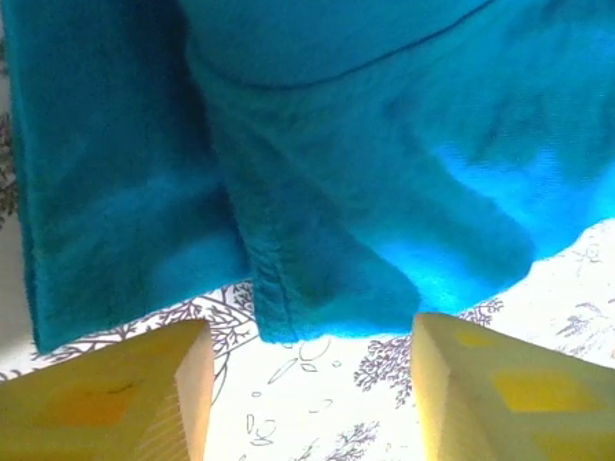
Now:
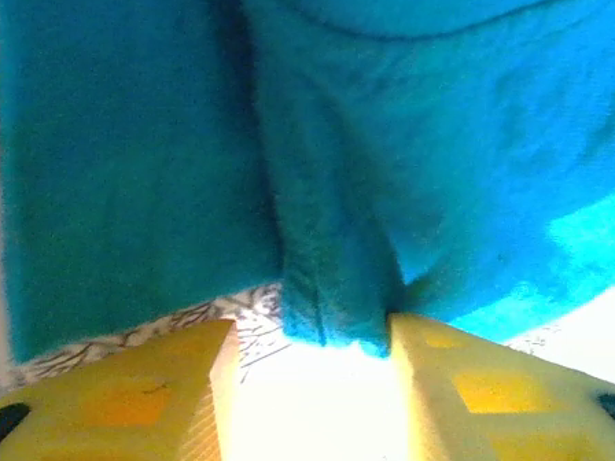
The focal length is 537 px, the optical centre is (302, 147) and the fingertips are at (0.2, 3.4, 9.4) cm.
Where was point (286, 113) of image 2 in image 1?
[233, 147]
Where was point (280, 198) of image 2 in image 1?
[239, 214]
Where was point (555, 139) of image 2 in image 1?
[447, 146]
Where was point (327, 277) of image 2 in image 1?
[283, 273]
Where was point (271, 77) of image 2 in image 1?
[218, 121]
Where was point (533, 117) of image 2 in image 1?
[423, 130]
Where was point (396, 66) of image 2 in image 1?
[301, 105]
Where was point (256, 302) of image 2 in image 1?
[228, 299]
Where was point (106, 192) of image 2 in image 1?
[101, 218]
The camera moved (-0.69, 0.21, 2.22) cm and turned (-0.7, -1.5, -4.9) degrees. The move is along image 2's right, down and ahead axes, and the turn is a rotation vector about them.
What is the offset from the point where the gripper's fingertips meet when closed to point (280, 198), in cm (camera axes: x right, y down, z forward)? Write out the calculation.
Match in image 1: (239, 214)
Lens distortion: small
Without the rotation = (239, 214) rotated by (0.7, 1.5, 4.9) degrees = (248, 202)
Shift in x = 248 - 280 = -32 px
Pixels from centre = 248 - 302 = -54 px
Depth = (focal length * move right - pixels from centre * move ahead) / shift = (537 * (-0.69) - (-54) * 2.22) / (-32) = (-370.53 - (-119.88)) / (-32) = -250.65 / (-32) = 7.8 cm
Right of the camera = (x - centre x) * depth / focal length = (280 - 302) * 7.8 / 537 = -0.3 cm
Down from the camera = (y - centre y) * depth / focal length = (198 - 147) * 7.8 / 537 = 0.7 cm
Offset = (right, down, depth) - fingertips = (-0.3, 0.7, 7.8) - (0.2, 3.4, 9.4) = (-0.5, -2.7, -1.6) cm
Between the fingers? no
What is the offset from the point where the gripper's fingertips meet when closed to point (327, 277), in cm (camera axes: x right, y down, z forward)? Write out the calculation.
Match in image 1: (283, 273)
Lens distortion: small
Without the rotation = (283, 273) rotated by (0.7, 1.5, 4.9) degrees = (287, 265)
Shift in x = 287 - 327 = -40 px
Pixels from centre = 287 - 302 = -15 px
Depth = (focal length * move right - pixels from centre * move ahead) / shift = (537 * (-0.69) - (-15) * 2.22) / (-40) = (-370.53 - (-33.3)) / (-40) = -337.23 / (-40) = 8.4 cm
Right of the camera = (x - centre x) * depth / focal length = (327 - 302) * 8.4 / 537 = 0.4 cm
Down from the camera = (y - centre y) * depth / focal length = (277 - 147) * 8.4 / 537 = 2.0 cm
Offset = (right, down, depth) - fingertips = (0.4, 2.0, 8.4) - (0.2, 3.4, 9.4) = (0.2, -1.4, -1.0) cm
Between the fingers? maybe
